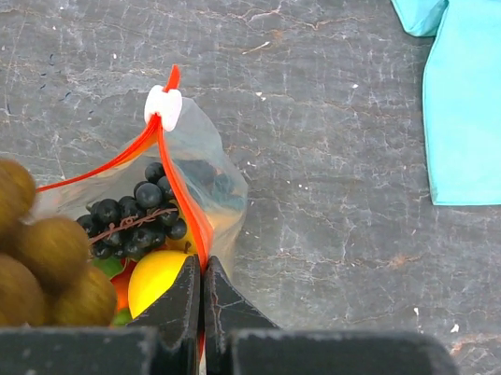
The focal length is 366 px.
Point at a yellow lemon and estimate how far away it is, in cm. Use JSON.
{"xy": [156, 279], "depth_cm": 26.1}
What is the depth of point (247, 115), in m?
0.398
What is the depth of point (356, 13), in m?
0.415
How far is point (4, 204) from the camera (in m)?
0.093
